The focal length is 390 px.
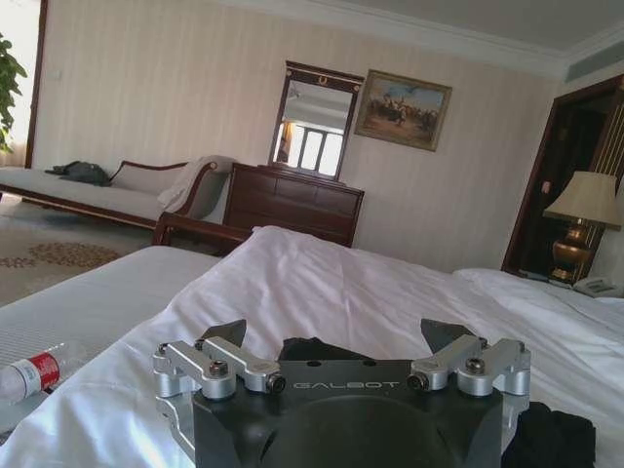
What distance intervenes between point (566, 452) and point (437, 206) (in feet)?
10.976

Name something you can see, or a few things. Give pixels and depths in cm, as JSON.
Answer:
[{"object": "plastic bottle", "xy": [30, 375], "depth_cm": 62.8}, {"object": "black T-shirt", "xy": [547, 439], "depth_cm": 55.1}]

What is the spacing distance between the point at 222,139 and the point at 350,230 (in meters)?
1.530

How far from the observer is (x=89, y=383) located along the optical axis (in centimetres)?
44.4

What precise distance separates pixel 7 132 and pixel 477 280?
17.230ft

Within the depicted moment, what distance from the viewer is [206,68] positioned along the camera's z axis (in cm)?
360.3

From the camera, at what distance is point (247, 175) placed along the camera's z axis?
129.50 inches

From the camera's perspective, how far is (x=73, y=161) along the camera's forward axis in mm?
3754

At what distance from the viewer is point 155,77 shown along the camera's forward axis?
11.881 feet

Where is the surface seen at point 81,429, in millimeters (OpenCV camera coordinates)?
(-234, 192, 382)

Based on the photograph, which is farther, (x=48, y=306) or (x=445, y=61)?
(x=445, y=61)

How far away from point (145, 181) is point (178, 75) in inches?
41.53

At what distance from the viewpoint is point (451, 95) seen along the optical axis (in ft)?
11.741

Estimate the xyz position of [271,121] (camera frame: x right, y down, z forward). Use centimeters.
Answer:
(-40.9, -112.2, 366.2)

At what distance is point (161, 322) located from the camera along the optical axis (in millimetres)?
661

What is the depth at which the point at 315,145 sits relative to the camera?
365.6 centimetres

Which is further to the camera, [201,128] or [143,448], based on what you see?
[201,128]

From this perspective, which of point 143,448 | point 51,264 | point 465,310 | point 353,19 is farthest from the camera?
point 353,19
